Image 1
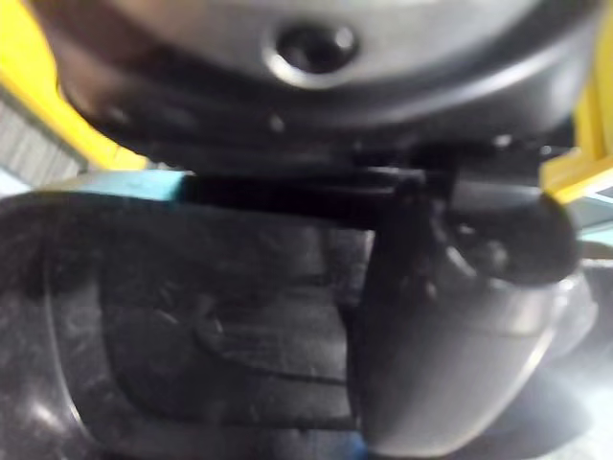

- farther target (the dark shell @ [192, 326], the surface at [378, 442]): dark shell @ [192, 326]
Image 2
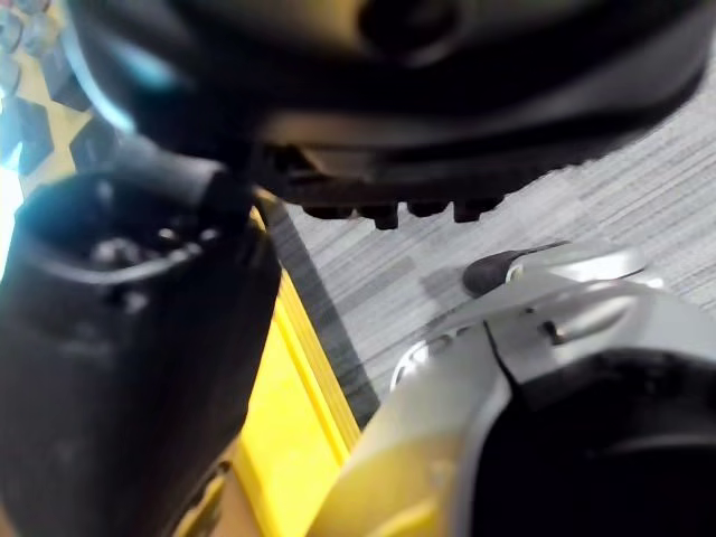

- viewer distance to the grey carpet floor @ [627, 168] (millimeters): 545
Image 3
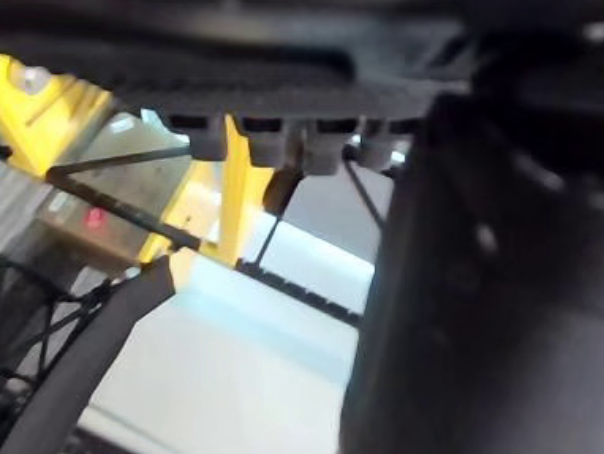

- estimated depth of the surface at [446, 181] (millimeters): 48
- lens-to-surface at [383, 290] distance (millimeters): 54
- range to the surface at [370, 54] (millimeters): 49
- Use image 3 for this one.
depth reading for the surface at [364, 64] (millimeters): 52
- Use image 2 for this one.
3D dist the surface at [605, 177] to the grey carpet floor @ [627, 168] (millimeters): 32
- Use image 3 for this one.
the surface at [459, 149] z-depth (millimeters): 46
